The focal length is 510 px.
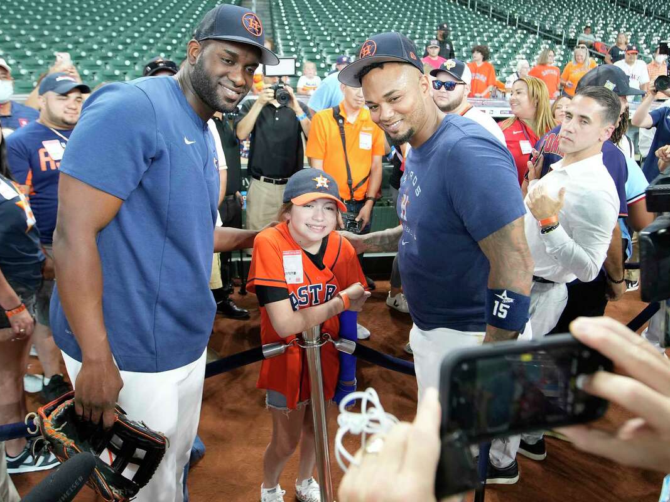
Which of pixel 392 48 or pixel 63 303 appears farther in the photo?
pixel 392 48

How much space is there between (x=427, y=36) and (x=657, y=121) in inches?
436

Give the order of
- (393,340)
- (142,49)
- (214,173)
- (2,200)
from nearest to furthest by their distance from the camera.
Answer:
(214,173), (2,200), (393,340), (142,49)

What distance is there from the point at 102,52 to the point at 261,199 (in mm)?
9985

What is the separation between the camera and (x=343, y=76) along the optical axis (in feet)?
6.85

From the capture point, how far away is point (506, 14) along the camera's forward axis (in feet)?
63.0

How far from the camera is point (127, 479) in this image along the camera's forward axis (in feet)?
5.21

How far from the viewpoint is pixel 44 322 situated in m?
3.45

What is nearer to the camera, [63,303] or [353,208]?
[63,303]

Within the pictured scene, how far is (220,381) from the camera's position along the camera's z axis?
3804 millimetres

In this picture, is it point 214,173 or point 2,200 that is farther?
point 2,200

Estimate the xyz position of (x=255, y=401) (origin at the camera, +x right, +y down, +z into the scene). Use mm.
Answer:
(-553, 1043, 3554)

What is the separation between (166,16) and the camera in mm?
15898

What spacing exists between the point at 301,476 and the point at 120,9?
56.2 feet

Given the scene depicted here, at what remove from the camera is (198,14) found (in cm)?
1603

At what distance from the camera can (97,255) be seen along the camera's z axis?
4.82ft

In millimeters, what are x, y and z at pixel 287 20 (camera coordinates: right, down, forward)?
(-1523, -7376, 16365)

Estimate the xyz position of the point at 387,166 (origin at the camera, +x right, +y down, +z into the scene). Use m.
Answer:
(0.63, -1.01, 6.12)

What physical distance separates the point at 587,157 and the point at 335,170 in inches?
98.0

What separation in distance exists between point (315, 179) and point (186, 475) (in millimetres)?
1593

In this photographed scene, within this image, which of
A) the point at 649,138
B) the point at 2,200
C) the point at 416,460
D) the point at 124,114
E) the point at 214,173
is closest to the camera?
the point at 416,460

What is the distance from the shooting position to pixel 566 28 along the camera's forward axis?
17.8 meters

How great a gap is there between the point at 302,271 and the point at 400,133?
76cm
